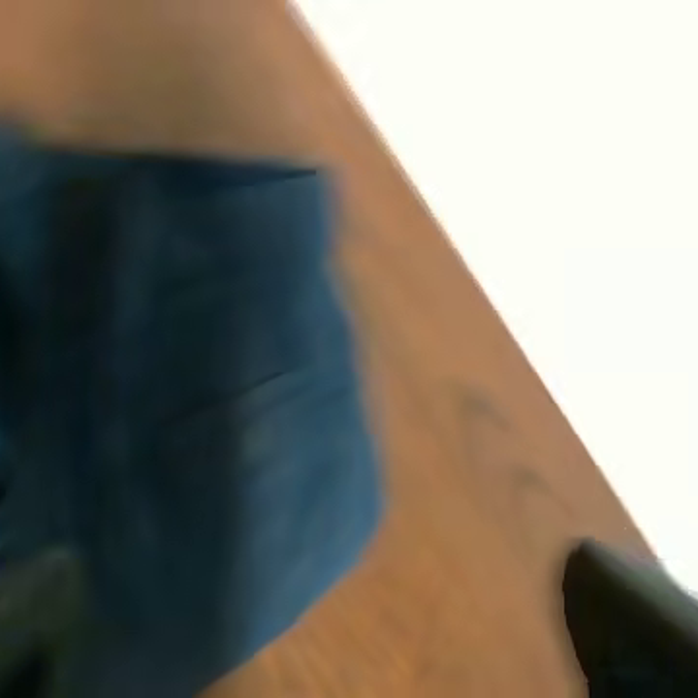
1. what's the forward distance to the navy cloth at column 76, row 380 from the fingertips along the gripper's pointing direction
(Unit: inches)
6.2 inches
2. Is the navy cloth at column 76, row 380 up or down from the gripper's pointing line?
down
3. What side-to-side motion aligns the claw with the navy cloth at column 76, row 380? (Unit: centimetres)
left by 10.1 centimetres
